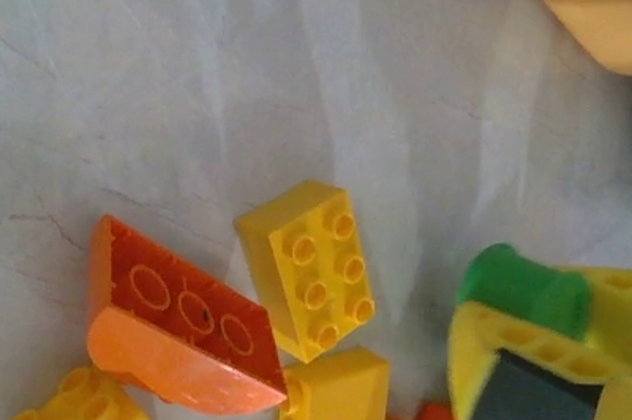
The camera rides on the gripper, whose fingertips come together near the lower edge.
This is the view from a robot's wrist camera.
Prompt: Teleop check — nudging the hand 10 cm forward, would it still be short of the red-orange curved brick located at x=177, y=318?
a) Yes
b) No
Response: b

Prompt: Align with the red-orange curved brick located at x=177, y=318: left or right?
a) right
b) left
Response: b

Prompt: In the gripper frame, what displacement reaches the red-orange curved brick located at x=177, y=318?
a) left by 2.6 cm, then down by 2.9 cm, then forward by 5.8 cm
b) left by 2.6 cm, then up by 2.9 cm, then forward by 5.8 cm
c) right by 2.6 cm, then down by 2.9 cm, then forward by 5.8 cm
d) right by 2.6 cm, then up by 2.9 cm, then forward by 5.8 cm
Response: a

